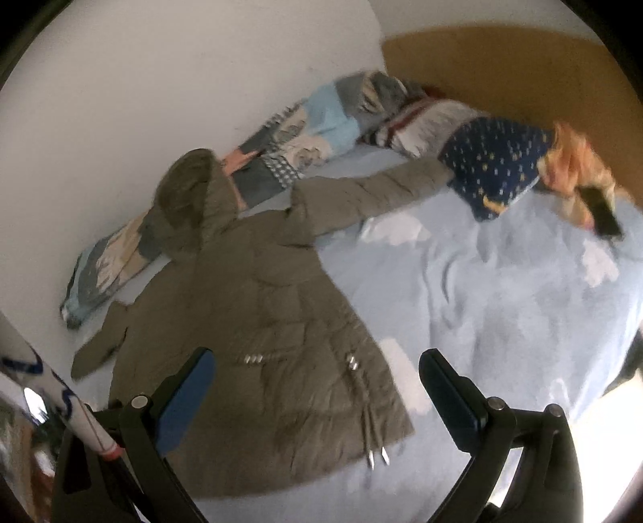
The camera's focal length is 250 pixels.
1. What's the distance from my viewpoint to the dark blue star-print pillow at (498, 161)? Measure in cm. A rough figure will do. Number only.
36
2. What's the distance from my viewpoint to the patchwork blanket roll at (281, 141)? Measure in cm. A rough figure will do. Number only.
72
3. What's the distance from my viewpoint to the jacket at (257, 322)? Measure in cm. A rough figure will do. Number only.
34
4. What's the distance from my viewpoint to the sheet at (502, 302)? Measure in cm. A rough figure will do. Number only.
26
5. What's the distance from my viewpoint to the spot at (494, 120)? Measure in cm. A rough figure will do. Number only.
40
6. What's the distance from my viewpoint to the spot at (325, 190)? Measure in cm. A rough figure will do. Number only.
48
